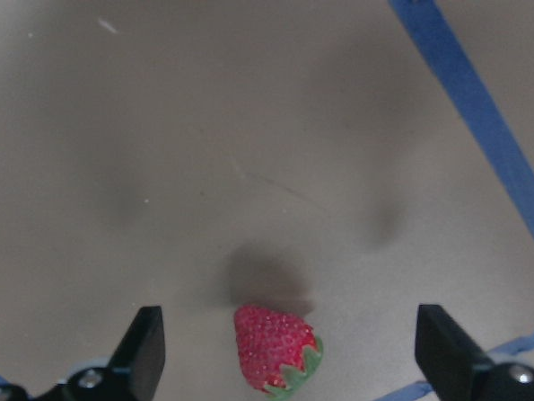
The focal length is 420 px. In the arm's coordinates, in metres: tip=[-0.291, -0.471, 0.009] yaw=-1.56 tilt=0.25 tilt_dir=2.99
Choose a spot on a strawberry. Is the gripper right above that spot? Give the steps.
Strawberry: pixel (279, 348)
Going straight down, the gripper lands at: (287, 316)
Error right in the image ≈ -0.003 m
Error up in the image ≈ -0.003 m
Image right, in the arm's axes = (cos(yaw), sin(yaw)) = (cos(-1.56), sin(-1.56)) = (0.011, -1.000)
Image up, in the arm's axes = (-sin(yaw), cos(yaw)) = (1.000, 0.011)
Move = error right × image right + error up × image up = -0.003 × (0.011, -1.000) + (-0.003) × (1.000, 0.011) = (-0.003, 0.003) m
Goal = tip + move = (-0.291, -0.471) + (-0.003, 0.003) = (-0.294, -0.468) m
Length of the move = √((-0.003)² + 0.003²) = 0.004 m
Lined up (within 0.02 m)? 0.004 < 0.02, so yes
